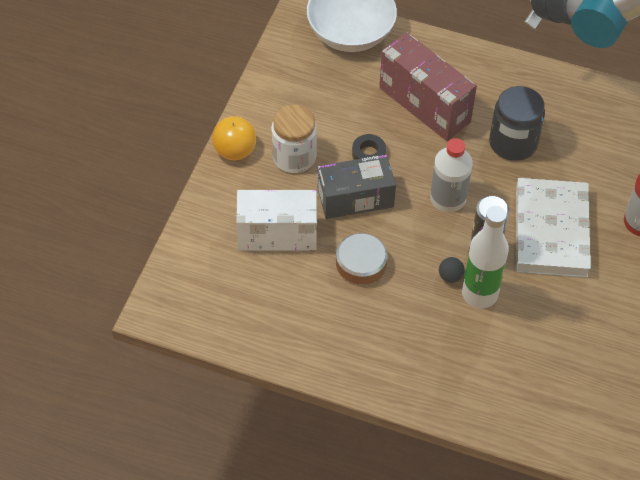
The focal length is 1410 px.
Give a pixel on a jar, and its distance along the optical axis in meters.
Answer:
[294, 139], 2.374 meters

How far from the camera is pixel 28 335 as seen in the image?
2.976m

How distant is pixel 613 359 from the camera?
2.260 metres

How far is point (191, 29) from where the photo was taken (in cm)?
345.3

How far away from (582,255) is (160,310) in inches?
27.64

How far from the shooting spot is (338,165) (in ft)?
7.819

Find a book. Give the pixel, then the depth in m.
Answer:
(552, 227), 2.366 m

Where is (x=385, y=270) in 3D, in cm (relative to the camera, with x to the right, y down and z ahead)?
(10.9, 5.1, 234.1)

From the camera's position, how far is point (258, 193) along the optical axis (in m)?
2.329

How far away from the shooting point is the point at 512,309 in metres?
2.309

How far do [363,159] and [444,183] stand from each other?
0.146m

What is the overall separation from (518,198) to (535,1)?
33.4 centimetres

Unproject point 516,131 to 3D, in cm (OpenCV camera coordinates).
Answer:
(33.5, -18.5, 240.0)

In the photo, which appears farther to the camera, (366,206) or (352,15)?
(352,15)

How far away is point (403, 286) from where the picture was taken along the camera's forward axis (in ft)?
7.647

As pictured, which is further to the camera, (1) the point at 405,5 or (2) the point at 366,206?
(1) the point at 405,5

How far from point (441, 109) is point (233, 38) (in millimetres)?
1111

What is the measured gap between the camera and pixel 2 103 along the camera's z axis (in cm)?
331.9

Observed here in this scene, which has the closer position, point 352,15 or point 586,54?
point 352,15
